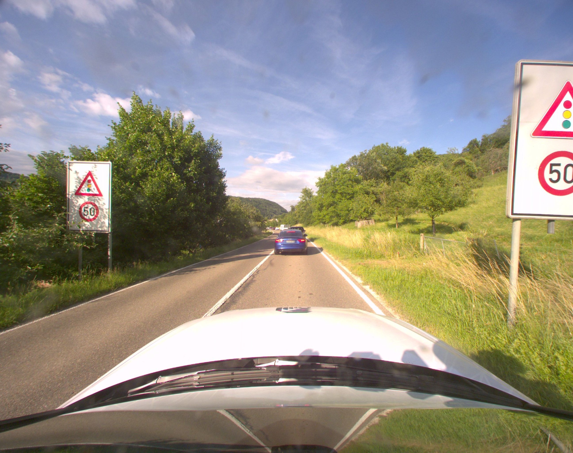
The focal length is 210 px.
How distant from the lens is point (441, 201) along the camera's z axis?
42.3 feet

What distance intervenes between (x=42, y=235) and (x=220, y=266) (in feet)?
15.8

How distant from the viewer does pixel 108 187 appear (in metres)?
6.17

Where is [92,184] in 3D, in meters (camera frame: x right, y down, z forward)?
(-5.69, -1.14, 6.15)

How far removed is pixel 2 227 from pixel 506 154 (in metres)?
11.7

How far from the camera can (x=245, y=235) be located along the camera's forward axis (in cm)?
2842

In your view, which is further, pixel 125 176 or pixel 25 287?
pixel 125 176

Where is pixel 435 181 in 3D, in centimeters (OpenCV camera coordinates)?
(925, -278, 1369)

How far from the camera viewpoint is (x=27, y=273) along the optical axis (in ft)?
15.3

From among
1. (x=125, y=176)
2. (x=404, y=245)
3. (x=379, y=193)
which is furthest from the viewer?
(x=379, y=193)

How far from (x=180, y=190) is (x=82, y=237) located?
450 cm

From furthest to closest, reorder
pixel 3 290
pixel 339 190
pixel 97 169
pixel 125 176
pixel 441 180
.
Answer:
1. pixel 339 190
2. pixel 441 180
3. pixel 125 176
4. pixel 97 169
5. pixel 3 290

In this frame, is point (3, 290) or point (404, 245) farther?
point (404, 245)

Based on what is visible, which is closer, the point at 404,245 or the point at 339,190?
the point at 404,245

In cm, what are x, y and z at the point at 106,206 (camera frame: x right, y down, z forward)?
(-529, -54, 617)

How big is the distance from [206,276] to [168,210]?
13.8ft

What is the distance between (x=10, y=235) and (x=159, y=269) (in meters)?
3.41

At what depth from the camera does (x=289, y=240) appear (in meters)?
11.0

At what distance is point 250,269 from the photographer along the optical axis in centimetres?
766

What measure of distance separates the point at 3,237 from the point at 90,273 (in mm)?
5359

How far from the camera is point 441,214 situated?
42.9 ft

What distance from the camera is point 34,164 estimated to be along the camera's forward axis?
7.96 m

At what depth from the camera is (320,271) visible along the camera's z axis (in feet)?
24.2
